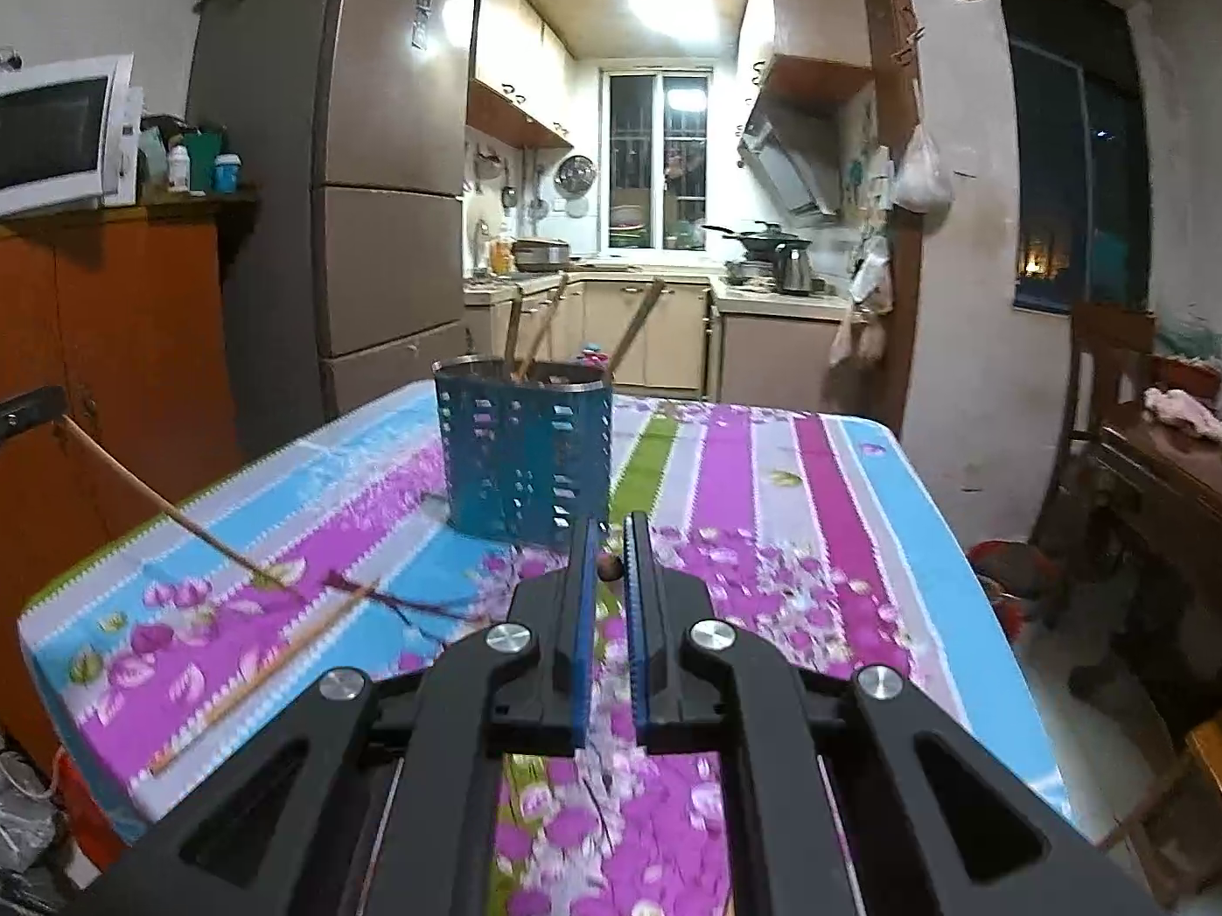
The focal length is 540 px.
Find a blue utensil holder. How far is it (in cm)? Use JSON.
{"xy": [522, 447], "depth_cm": 41.0}
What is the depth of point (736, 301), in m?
1.742
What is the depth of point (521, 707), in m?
0.067
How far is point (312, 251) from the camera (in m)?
0.927
